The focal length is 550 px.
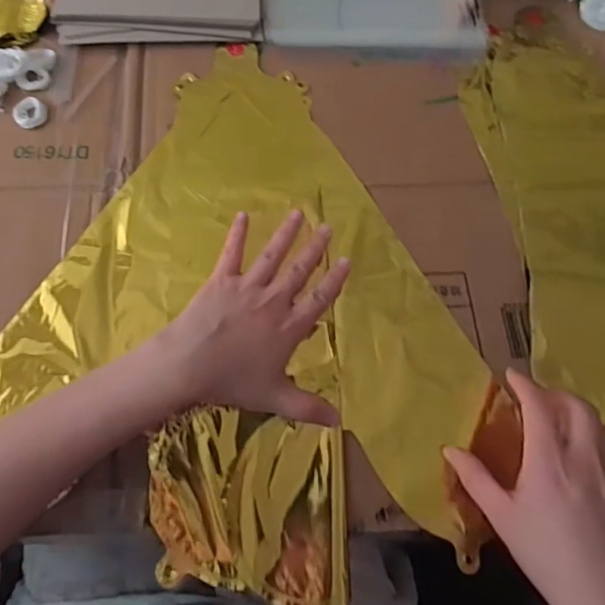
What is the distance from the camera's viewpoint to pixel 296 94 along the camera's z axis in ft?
1.552

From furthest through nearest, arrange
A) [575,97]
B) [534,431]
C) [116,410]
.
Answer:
[575,97], [534,431], [116,410]

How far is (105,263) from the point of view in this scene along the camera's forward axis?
1.365 ft

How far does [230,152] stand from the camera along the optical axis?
0.447m

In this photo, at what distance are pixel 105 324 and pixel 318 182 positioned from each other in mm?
203

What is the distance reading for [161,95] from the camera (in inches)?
17.84

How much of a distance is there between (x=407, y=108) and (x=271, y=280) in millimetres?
214

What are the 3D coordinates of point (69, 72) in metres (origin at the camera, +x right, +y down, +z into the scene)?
(-0.214, -0.210, 0.446)

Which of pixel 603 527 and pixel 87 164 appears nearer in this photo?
pixel 603 527

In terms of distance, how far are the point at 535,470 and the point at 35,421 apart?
0.297 metres

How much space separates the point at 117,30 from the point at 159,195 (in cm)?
18.0

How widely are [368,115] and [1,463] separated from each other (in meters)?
0.384

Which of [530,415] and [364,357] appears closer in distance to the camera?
[530,415]

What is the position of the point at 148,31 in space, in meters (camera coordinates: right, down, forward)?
(-0.145, -0.257, 0.463)

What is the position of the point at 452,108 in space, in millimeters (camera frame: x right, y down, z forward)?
(133, -178, 490)

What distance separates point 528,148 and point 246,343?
0.990 ft

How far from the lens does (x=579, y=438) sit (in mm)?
387

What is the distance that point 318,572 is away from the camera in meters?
0.405

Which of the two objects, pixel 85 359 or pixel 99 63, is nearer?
pixel 85 359

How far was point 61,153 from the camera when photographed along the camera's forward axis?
0.430 meters

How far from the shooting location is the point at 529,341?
1.498 feet

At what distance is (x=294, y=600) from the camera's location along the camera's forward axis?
0.397m

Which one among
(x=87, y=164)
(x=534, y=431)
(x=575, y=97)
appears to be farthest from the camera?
(x=575, y=97)
